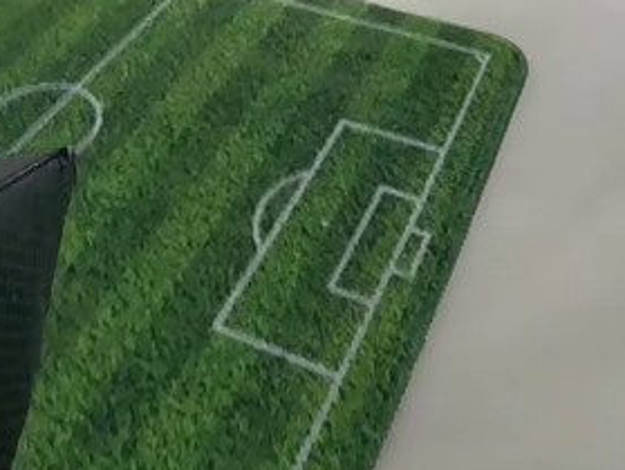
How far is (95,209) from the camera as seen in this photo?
0.22 metres

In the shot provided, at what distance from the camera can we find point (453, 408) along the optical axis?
0.19 m

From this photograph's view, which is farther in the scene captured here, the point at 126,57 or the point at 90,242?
the point at 126,57

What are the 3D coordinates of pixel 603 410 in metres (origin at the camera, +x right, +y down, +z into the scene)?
(0.060, 0.036, 0.188)

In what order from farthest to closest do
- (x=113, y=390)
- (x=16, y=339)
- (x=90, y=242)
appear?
(x=90, y=242)
(x=113, y=390)
(x=16, y=339)

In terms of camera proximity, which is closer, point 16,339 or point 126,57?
point 16,339

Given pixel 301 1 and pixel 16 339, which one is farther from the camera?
pixel 301 1

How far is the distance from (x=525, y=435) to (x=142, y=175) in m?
0.11

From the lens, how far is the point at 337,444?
17.8 cm

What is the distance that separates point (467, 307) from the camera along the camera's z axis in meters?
0.20

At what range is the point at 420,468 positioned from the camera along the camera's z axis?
0.583 feet

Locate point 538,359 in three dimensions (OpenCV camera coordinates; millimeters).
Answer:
(49, 26, 196)

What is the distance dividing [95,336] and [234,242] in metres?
0.04

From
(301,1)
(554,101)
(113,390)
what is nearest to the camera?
(113,390)

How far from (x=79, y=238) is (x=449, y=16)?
144 mm

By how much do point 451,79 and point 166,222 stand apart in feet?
0.32

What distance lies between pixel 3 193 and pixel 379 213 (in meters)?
0.15

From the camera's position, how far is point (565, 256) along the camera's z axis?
0.22m

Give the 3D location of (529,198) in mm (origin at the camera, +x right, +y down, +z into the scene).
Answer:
(56, -10, 230)

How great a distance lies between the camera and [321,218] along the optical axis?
220 millimetres

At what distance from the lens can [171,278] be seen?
204 millimetres

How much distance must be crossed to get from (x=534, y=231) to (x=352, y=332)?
5.7cm

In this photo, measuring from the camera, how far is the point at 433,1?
11.51 inches
